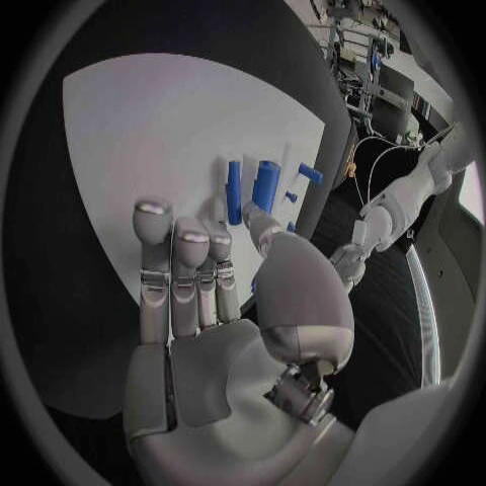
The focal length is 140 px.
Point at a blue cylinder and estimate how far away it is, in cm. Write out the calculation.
Position in the image: (265, 184)
Endpoints: (254, 183), (276, 188)
Size in the image = sqrt((276 - 254)**2 + (188 - 183)**2) = 23 px
Real size ~ 2.6 cm
Distance = focal length * real size / size in the image = 140 * 2.6 / 23 = 15.8 cm
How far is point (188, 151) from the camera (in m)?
0.101
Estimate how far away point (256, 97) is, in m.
0.113
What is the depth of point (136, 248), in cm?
10.5
